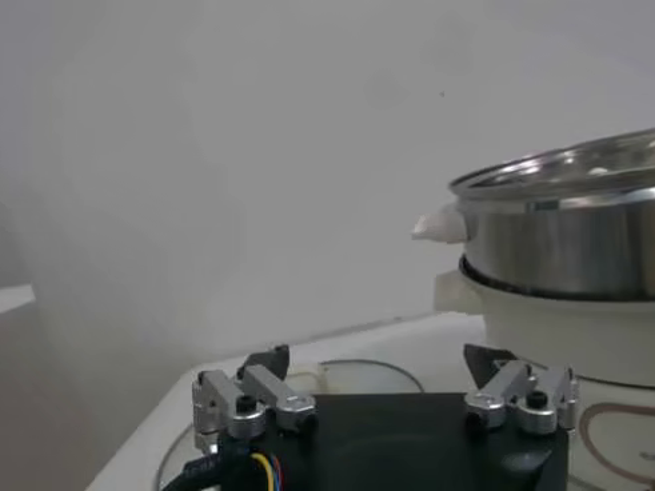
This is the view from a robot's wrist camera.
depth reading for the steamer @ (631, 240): 22.6 cm
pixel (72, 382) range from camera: 74.0 cm
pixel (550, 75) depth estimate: 61.7 cm
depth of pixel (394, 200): 66.5 cm
